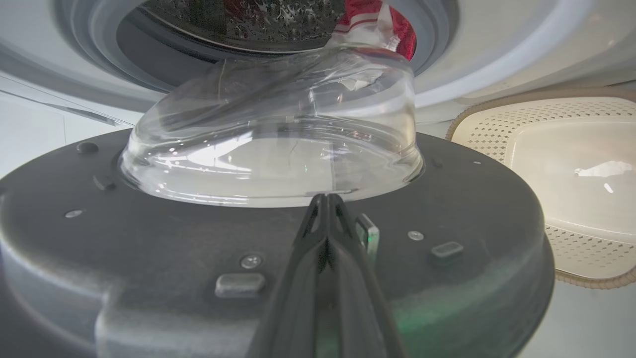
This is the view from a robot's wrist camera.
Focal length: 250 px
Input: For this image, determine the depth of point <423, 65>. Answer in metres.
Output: about 0.255 m
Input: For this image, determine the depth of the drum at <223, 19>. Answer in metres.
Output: about 0.350 m
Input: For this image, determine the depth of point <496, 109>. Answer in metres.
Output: about 0.342 m
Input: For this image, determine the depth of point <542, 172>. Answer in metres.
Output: about 0.411 m
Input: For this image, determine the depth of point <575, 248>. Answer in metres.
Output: about 0.346 m
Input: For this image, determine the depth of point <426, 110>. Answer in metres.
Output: about 0.382 m
